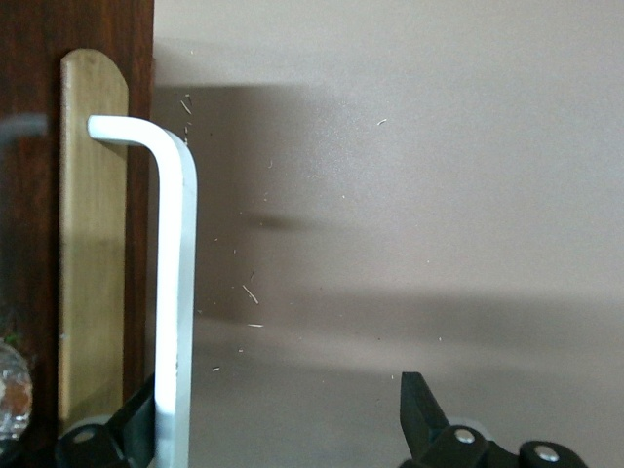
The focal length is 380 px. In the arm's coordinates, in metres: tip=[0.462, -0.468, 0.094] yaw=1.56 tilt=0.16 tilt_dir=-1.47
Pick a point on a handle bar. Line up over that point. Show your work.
Handle bar: at (176, 293)
Where the gripper would land: (324, 311)
Gap right in the picture ≈ -0.023 m
Gap up in the picture ≈ 0.051 m
Picture right, in the arm's axes = (cos(yaw), sin(yaw)) = (cos(1.56), sin(1.56)) = (0.011, 1.000)
Picture up, in the arm's axes = (-sin(yaw), cos(yaw)) = (-1.000, 0.011)
Move = gap right × picture right + gap up × picture up = -0.023 × (0.011, 1.000) + 0.051 × (-1.000, 0.011) = (-0.051, -0.022) m
New position = tip + move = (0.462, -0.468) + (-0.051, -0.022) = (0.411, -0.490) m
Length of the move = √((-0.051)² + (-0.022)²) = 0.056 m
Lined up to begin with (within 0.02 m)? 0.056 ≥ 0.02, so no
